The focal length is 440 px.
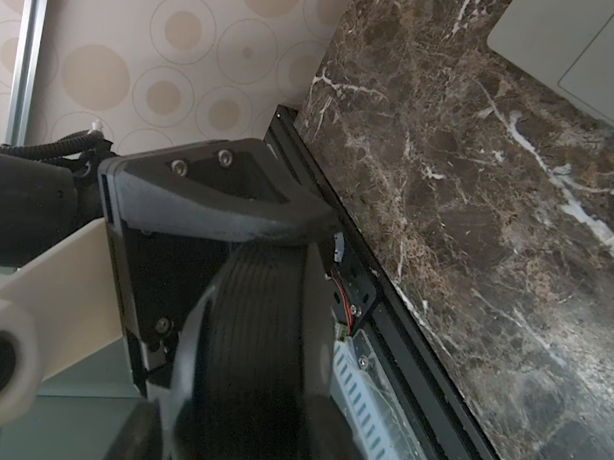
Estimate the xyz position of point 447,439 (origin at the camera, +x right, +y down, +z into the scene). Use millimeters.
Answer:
(109, 157, 411)

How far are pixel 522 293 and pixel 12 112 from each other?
67.4 cm

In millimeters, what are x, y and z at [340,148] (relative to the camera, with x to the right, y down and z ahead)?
(41, -104, 596)

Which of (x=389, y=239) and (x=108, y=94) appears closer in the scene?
(x=389, y=239)

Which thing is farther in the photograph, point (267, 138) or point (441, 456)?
point (267, 138)

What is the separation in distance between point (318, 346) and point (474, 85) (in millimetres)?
373

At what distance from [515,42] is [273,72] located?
0.42 m

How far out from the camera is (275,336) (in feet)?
0.37

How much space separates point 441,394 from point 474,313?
0.248 feet

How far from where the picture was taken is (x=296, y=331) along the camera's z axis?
114 mm

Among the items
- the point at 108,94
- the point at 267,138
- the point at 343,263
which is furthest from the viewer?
the point at 267,138

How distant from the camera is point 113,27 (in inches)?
23.18

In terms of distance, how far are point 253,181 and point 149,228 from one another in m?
0.04

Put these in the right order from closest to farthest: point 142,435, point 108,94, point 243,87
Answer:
point 142,435 < point 108,94 < point 243,87

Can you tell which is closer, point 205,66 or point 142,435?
point 142,435

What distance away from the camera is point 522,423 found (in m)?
0.36

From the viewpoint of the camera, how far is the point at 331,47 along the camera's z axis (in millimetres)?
649

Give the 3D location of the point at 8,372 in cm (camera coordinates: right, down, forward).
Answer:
(-9.7, 4.3, 13.3)

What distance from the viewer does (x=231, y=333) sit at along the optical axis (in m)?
0.11

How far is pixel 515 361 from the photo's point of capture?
0.37 m

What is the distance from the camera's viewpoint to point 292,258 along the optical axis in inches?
4.96

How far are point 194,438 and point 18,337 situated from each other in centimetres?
7.2

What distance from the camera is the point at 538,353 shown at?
0.36 meters
